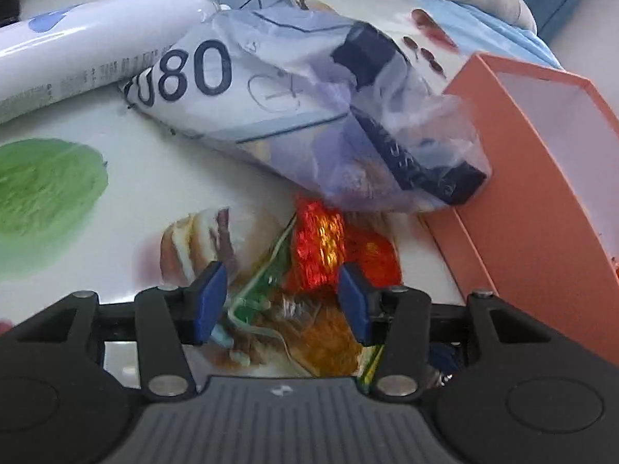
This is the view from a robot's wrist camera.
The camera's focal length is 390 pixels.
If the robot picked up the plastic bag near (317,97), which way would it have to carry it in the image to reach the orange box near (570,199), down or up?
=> Down
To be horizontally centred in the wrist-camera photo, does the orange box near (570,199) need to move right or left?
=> Left
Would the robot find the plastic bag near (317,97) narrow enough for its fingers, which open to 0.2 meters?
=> Yes
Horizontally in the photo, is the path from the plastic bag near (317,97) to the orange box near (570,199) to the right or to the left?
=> Right
